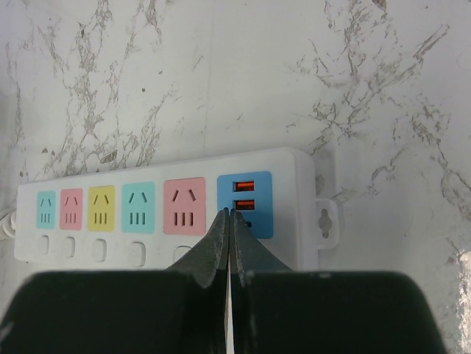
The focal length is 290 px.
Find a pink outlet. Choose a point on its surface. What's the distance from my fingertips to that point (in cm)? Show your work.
Where the fingertips would meet: pixel (230, 218), depth ~ 14.9 cm
Pink outlet: pixel (184, 195), depth ~ 17.3 cm
Ahead = object depth - fingertip depth = 17.3 - 14.9 = 2.4 cm
Right of the fingertips ~ -2.8 cm
Down from the fingertips ~ -1.0 cm
Straight-line distance = sqrt(ahead**2 + right**2 + down**2) = sqrt(2.4**2 + (-2.8)**2 + (-1.0)**2) = 3.8 cm
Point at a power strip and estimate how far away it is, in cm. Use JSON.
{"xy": [131, 217], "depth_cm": 19.7}
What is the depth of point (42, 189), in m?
0.265
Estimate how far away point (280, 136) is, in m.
0.177
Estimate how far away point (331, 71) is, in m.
0.164
